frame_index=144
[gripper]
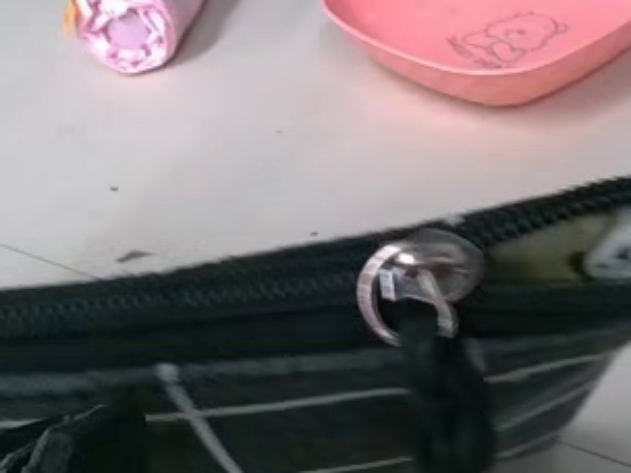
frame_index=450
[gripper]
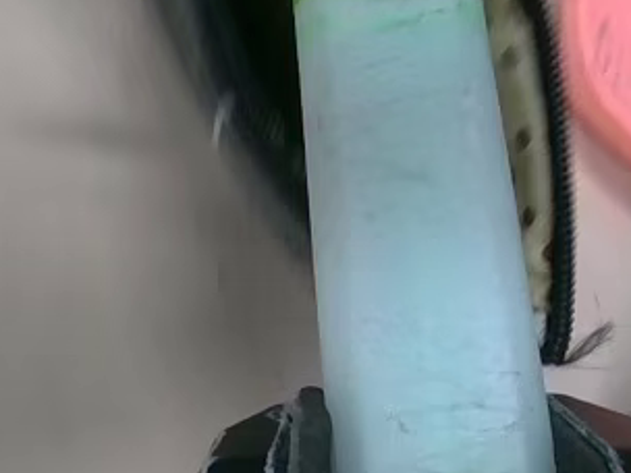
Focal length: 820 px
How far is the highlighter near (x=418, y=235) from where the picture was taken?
9.3 centimeters

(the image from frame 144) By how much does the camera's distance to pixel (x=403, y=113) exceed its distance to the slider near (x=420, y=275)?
25.5 centimeters

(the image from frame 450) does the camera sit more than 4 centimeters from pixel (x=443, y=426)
yes

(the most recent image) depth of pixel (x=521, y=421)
8.3 centimeters

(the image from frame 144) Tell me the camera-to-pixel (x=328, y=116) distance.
35.8 centimeters

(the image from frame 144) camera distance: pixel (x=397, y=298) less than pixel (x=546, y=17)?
yes

